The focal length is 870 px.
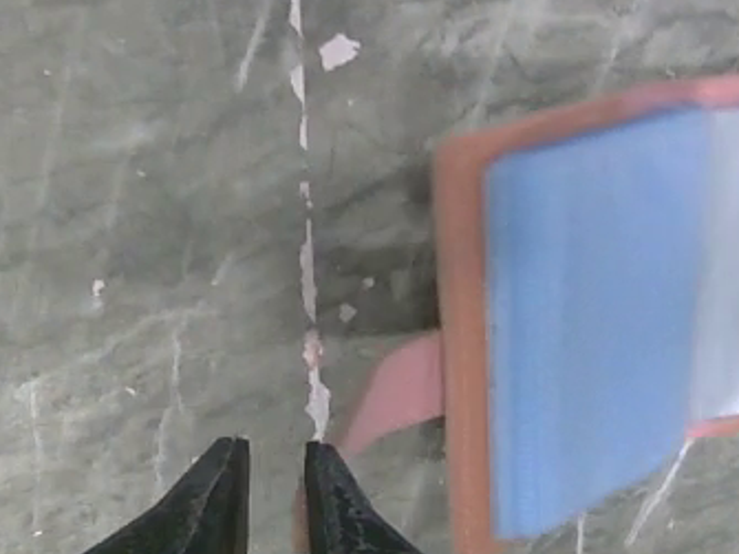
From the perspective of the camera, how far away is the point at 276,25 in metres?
0.185

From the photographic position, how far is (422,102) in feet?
0.657

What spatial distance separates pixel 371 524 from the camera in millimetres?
100

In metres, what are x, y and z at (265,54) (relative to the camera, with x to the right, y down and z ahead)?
(-0.022, -0.047, 0.185)

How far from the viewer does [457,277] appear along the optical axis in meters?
0.196

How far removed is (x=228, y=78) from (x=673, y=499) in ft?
0.605

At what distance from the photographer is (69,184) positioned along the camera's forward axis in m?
0.180

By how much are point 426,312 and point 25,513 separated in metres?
0.109

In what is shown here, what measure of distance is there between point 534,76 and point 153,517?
145mm

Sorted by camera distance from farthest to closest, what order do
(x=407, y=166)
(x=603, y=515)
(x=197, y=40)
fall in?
(x=603, y=515), (x=407, y=166), (x=197, y=40)

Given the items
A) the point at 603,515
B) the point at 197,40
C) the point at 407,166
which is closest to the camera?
the point at 197,40

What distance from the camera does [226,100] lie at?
18.5 cm

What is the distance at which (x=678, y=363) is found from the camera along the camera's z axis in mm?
228

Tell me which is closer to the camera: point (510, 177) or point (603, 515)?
point (510, 177)

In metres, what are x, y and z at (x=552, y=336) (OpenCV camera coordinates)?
(0.041, 0.014, 0.200)

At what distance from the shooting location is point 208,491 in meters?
0.110

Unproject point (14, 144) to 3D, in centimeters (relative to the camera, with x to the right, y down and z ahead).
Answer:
(-7.2, -2.7, 17.4)

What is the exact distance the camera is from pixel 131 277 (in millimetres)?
190

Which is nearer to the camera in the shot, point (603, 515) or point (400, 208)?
point (400, 208)

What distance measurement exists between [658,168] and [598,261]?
0.025 meters

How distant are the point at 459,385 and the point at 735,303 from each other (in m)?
0.090

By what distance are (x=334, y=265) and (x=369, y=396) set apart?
3.7cm
